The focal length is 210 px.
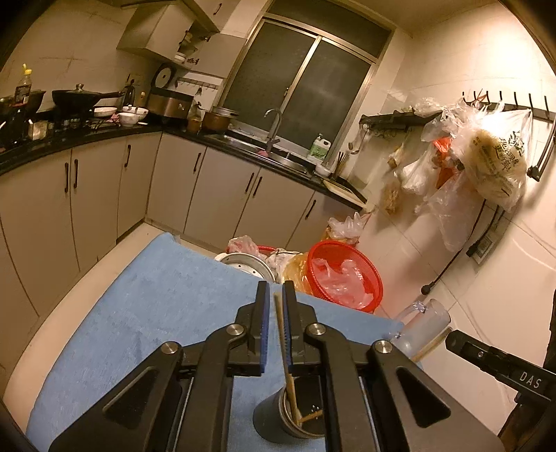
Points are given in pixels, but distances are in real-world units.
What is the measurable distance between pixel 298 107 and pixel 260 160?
32.17 inches

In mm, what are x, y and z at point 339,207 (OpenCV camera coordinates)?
(410, -154, 1341)

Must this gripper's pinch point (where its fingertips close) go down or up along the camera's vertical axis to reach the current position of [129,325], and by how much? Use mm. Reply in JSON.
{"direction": "down", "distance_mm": 99}

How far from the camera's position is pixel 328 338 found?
0.073 metres

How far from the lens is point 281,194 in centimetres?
133.3

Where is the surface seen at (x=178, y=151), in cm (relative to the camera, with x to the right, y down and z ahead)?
(-63.8, -52.5, 122.3)

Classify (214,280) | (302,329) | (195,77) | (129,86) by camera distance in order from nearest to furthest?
(302,329) → (214,280) → (129,86) → (195,77)

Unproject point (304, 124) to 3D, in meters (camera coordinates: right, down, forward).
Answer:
(0.249, -0.943, 1.712)

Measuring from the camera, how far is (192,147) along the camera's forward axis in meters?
1.212

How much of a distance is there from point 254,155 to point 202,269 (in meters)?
1.011

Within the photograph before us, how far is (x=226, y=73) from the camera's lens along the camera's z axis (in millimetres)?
1422

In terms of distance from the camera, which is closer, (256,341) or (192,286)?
(256,341)

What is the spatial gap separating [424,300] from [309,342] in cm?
74.7

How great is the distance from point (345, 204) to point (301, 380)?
125.0 cm

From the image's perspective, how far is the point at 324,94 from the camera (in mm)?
1571

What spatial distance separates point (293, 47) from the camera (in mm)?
1363

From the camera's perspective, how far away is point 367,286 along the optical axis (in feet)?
2.608

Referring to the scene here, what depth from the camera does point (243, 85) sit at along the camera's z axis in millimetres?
1551

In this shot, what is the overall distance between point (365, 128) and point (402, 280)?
1.356 meters

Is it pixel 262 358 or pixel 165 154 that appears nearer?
pixel 262 358

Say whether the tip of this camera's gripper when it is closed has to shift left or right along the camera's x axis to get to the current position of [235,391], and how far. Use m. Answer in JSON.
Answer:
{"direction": "left", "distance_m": 0.055}

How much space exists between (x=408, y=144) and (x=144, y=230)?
1.871 meters

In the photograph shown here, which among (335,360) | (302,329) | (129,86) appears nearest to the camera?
(335,360)

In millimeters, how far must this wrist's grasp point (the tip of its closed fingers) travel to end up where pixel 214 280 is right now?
290

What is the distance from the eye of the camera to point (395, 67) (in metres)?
1.274

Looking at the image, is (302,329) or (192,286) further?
(192,286)

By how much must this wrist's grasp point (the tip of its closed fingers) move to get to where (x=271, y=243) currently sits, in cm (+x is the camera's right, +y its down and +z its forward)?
(-3.2, 5.1, 137.4)
